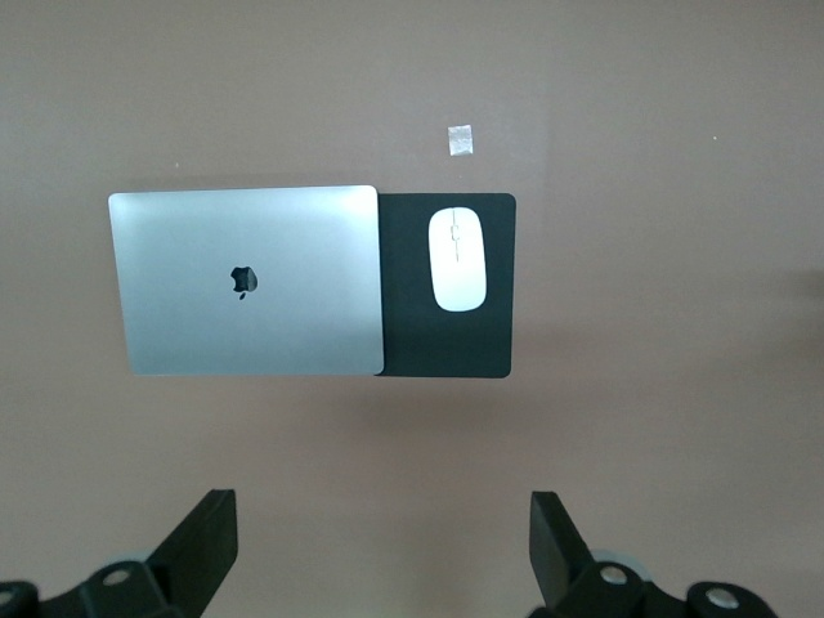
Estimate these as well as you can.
**Question:** Sweeping your eyes across the image from right to left, which do you reach first, the white mouse or the silver laptop? Return JSON.
**Answer:** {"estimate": "the white mouse"}

**Question:** Explaining to a person looking back at the camera: is the silver laptop on their right or left relative to the white mouse? Return JSON.
**Answer:** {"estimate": "right"}

**Question:** Would a computed width ratio of the silver laptop over the white mouse below one be a mistake? Return JSON.
**Answer:** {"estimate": "yes"}

